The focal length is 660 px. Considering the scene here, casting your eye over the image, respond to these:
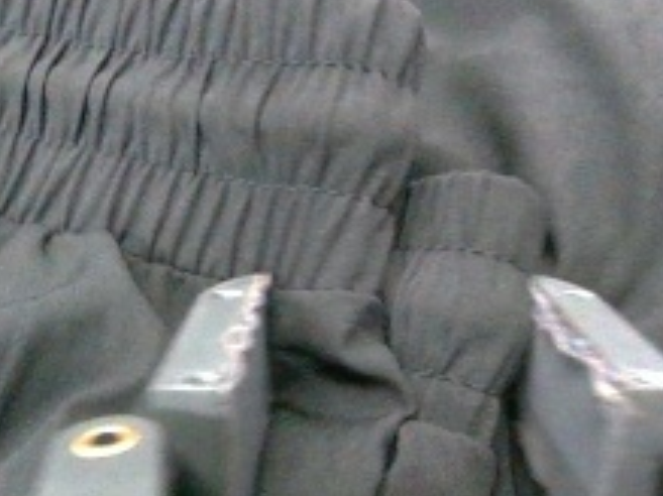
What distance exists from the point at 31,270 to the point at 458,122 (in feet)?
0.295

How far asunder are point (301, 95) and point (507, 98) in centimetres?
4.6

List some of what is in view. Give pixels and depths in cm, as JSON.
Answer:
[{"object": "gathered waistband", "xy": [152, 155], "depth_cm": 12.8}]

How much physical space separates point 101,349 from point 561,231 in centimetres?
8.0

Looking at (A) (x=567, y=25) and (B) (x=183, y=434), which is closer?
(B) (x=183, y=434)

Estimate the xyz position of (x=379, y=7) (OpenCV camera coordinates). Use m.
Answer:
(0.008, -0.040, 0.113)

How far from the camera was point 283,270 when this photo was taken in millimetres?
107

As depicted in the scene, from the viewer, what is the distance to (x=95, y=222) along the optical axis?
13.0cm

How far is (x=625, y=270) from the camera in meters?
0.107

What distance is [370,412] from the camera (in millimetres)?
92

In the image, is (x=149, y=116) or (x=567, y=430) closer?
(x=567, y=430)

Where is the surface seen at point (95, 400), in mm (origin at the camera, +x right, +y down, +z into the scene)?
(-37, 24, 102)

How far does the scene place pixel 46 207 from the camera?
13.6cm

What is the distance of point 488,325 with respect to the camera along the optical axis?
93 mm

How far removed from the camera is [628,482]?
68mm

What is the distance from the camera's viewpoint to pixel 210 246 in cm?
11.7

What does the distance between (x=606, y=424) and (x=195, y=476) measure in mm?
44

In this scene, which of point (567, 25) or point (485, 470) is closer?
point (485, 470)
